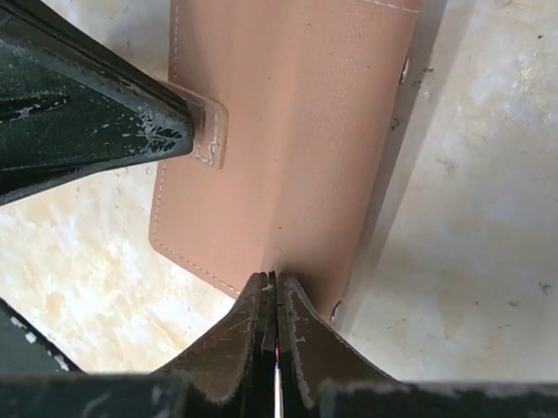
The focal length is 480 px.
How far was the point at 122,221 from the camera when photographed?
8.25 inches

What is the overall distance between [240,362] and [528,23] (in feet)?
0.31

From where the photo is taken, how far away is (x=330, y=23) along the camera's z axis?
0.12 m

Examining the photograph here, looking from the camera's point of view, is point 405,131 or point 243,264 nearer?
point 405,131

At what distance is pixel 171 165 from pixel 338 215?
2.61 inches

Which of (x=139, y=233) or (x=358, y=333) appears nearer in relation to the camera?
(x=358, y=333)

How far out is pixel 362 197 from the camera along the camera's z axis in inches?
5.26

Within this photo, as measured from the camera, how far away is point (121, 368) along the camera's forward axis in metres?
0.24

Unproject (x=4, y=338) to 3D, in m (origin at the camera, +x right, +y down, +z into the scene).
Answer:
(-0.177, 0.084, 0.310)

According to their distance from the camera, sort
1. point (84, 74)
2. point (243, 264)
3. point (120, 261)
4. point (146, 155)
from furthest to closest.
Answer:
point (120, 261)
point (243, 264)
point (146, 155)
point (84, 74)

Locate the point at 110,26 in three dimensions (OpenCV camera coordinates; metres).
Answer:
(-0.064, -0.070, 0.184)

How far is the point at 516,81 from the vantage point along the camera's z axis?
0.11 meters

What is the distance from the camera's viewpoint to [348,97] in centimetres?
12.4

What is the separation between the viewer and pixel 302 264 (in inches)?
5.84

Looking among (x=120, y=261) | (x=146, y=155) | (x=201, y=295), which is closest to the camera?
(x=146, y=155)

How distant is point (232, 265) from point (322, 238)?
0.129ft

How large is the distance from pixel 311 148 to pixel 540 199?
0.06 m

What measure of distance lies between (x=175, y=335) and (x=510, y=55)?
164mm

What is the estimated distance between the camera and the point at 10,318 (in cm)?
30.1

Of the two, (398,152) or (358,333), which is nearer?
(398,152)

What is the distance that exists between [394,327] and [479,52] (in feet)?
0.26

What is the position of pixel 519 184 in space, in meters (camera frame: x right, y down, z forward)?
(0.057, -0.006, 0.113)

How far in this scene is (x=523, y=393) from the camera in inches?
1.29
